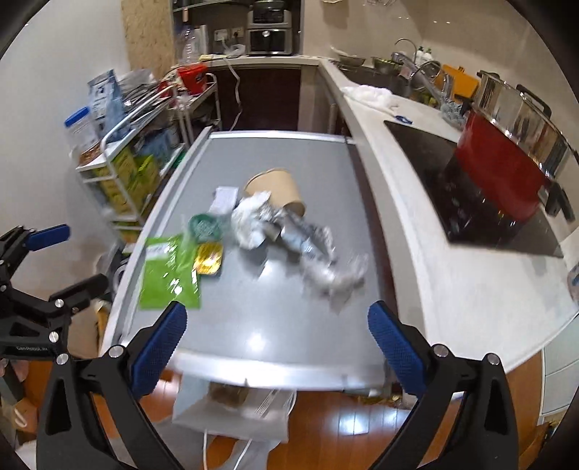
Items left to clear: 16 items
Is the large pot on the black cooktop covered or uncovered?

Covered with a lid

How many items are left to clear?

There are 16 items left to clear.

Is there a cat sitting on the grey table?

No, there isn't.

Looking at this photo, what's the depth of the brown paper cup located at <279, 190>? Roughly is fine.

approx. 33cm

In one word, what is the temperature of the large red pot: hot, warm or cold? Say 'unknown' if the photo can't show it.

Unknown

